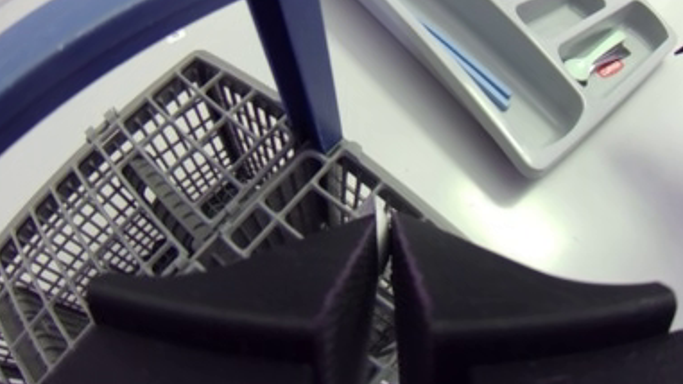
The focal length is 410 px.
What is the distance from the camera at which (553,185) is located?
270 millimetres

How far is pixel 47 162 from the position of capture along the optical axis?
279 millimetres

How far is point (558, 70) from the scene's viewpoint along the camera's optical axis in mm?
269

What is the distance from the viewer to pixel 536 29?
0.326 metres

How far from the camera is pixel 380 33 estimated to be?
334mm

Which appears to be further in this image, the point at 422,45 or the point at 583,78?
the point at 583,78

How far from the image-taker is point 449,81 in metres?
0.268

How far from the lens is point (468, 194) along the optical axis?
269mm

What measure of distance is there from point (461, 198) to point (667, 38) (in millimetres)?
303

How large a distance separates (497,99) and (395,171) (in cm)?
10.3

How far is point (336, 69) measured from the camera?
31.6 centimetres

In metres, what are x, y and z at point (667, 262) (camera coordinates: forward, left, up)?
(0.238, -0.246, -0.069)

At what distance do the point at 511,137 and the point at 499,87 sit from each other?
0.074m

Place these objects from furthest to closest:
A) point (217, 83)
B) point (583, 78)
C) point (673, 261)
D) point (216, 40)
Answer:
point (216, 40) > point (583, 78) > point (673, 261) > point (217, 83)

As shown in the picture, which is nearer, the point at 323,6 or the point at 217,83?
the point at 217,83

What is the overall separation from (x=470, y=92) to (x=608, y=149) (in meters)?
0.140

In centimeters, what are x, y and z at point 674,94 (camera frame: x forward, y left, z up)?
(30.7, -34.3, 8.5)

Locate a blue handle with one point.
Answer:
[103,20]
